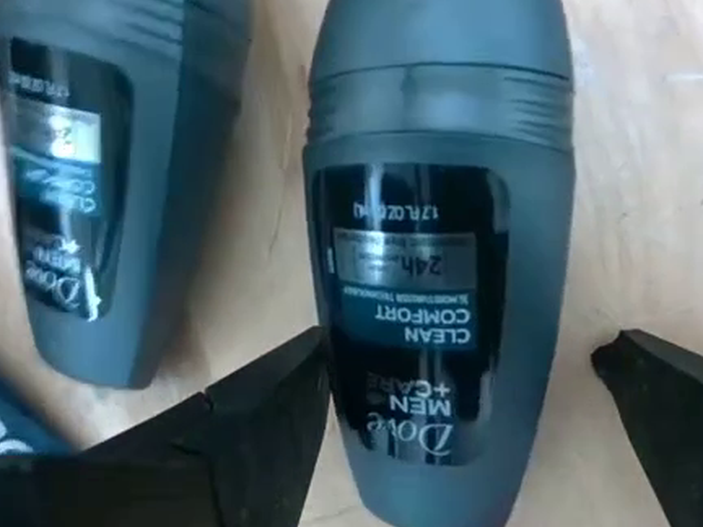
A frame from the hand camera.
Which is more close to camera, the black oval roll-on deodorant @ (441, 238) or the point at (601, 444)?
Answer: The black oval roll-on deodorant @ (441, 238)
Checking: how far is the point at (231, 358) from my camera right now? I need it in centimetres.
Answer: About 12.2 cm
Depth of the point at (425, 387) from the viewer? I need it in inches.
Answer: About 3.3 in
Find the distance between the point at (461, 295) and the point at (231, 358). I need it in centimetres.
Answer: About 6.3 cm
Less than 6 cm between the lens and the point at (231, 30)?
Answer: No
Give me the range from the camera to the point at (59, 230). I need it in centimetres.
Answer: About 10.1 cm
